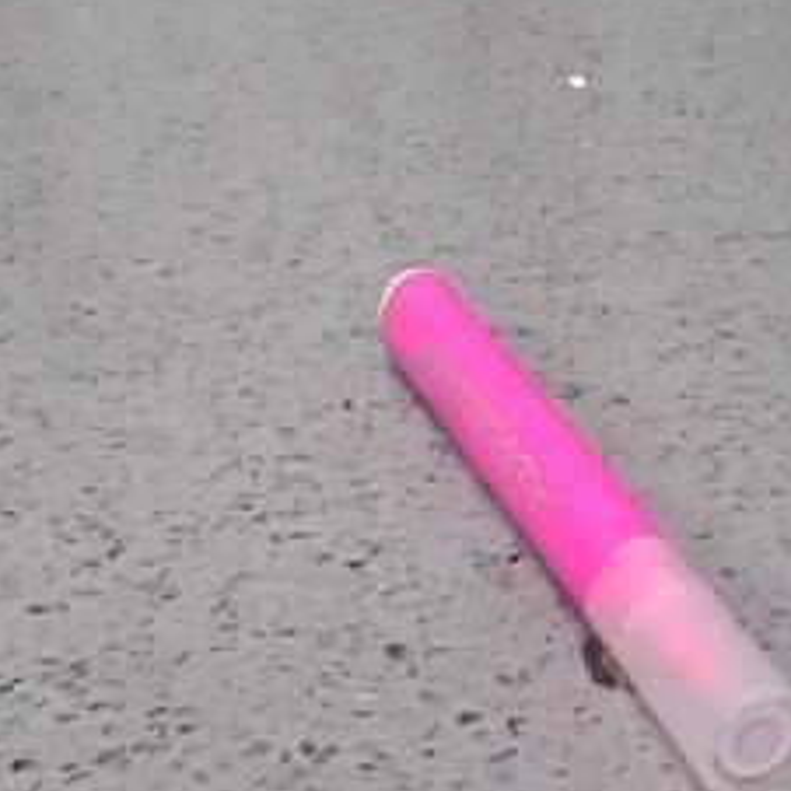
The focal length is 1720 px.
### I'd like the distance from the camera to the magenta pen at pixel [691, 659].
~0.208 m.

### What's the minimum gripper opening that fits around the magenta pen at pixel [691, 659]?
~0.015 m.

